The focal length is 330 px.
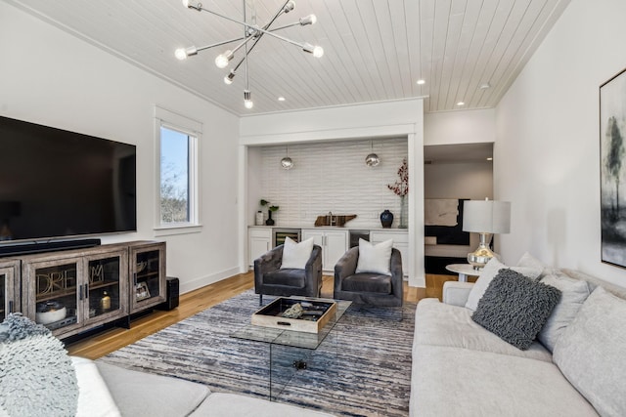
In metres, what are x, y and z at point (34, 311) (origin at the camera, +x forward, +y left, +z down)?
(2.48, 2.10, 0.78)

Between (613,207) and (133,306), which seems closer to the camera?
(613,207)

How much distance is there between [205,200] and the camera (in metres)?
5.08

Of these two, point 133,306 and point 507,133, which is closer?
point 133,306

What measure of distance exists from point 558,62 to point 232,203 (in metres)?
4.76

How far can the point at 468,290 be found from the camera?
2.69m

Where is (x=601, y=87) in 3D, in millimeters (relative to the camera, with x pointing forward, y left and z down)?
(2127, -1870, -787)

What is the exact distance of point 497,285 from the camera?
2180 millimetres

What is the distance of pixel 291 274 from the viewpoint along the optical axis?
12.7ft

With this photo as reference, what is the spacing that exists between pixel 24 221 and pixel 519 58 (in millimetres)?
5019

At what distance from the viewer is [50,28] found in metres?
2.97

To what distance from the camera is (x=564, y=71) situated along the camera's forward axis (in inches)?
106

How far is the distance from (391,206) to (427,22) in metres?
3.48

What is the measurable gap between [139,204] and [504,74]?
4.72 meters

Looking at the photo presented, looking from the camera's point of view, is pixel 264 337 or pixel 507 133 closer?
pixel 264 337

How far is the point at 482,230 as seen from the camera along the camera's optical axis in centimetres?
309

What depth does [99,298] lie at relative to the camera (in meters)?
3.02

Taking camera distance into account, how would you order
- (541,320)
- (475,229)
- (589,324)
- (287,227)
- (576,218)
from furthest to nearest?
(287,227) → (475,229) → (576,218) → (541,320) → (589,324)

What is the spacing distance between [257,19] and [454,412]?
310 cm

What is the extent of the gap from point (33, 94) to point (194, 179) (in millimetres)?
2207

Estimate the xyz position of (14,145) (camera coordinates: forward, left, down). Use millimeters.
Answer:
(2566, 2340, -498)

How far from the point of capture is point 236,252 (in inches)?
232

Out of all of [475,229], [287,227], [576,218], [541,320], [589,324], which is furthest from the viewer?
[287,227]
